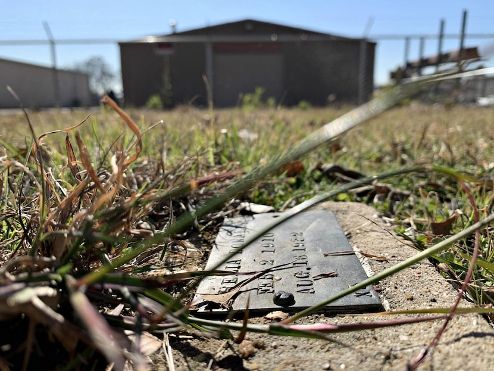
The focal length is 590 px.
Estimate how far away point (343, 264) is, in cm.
44.8
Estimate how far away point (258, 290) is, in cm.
43.4
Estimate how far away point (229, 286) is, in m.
0.438
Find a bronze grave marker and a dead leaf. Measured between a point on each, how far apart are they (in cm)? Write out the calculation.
Bronze grave marker: pixel (285, 264), depth ≈ 45.0 cm
Dead leaf: pixel (444, 225), depth ≈ 48.1 cm
Difference in the image plane ≈ 13.3 cm
Depth difference = 48.1 - 45.0 = 3.1 cm
Total distance = sqrt(difference in the image plane^2 + depth difference^2) = sqrt(13.3^2 + 3.1^2) = 13.7 cm
